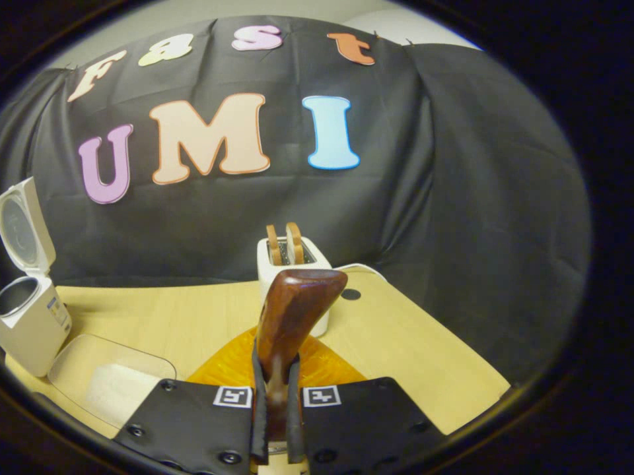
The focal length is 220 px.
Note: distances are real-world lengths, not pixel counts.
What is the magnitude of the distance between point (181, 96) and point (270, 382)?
0.793m

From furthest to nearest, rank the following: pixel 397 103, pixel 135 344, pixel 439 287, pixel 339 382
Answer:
pixel 439 287, pixel 397 103, pixel 135 344, pixel 339 382

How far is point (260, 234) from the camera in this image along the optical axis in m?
0.647

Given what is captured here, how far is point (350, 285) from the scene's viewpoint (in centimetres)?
58.2

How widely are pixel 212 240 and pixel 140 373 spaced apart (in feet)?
1.626

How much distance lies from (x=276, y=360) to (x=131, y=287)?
0.800 meters

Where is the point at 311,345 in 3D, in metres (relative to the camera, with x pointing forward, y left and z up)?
(0.110, 0.000, -0.072)

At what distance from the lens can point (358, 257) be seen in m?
0.756

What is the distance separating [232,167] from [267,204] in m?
0.169

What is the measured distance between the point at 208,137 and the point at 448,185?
2.894ft

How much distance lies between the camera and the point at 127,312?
0.333 metres

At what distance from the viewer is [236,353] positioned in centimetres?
9.0

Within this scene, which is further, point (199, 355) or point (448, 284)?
point (448, 284)

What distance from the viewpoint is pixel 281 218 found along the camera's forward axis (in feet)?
2.136

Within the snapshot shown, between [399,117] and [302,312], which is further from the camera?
[399,117]

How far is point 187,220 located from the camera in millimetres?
556

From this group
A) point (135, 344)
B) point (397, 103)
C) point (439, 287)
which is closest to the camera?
point (135, 344)

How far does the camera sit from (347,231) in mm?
711

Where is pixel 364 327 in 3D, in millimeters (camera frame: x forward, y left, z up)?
(412, -110, -217)

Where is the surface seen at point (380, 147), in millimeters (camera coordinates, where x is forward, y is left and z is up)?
(672, -243, 361)

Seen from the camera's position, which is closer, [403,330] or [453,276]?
[403,330]

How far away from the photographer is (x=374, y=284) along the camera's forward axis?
0.593 meters

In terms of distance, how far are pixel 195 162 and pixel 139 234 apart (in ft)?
1.086
